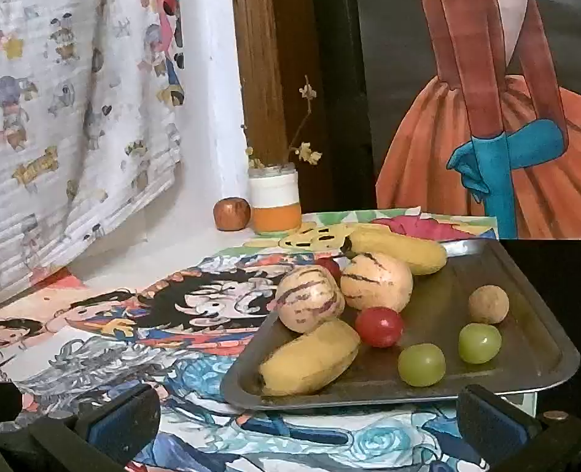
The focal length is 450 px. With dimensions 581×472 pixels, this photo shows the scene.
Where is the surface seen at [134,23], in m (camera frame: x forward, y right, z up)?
(0.618, -0.237, 0.326)

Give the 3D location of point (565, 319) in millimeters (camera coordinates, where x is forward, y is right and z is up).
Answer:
(869, 605, -172)

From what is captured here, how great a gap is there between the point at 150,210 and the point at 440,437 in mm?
598

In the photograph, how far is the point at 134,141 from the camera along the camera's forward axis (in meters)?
0.618

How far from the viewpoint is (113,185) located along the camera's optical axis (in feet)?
1.939

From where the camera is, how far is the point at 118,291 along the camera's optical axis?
0.510 meters

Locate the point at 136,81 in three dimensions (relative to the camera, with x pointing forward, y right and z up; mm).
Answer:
(624, -225, 229)

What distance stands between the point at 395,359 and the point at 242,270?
0.298 meters

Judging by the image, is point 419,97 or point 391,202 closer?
point 419,97

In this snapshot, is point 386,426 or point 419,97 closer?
point 386,426

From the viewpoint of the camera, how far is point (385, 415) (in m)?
0.218

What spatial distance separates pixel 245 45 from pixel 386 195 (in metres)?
0.433

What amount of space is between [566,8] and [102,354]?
98.5 cm

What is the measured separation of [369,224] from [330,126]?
367 mm

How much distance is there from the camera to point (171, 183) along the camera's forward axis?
712mm

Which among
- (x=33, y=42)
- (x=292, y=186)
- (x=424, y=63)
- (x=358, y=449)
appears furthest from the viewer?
(x=424, y=63)

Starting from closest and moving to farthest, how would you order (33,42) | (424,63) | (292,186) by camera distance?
1. (33,42)
2. (292,186)
3. (424,63)

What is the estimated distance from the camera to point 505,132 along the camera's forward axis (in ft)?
2.777

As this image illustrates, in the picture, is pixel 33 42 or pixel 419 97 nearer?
pixel 33 42

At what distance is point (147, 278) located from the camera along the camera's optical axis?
0.552 metres

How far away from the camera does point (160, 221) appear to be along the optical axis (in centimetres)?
72.2

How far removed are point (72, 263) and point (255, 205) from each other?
300 millimetres

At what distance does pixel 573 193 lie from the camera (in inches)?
32.04
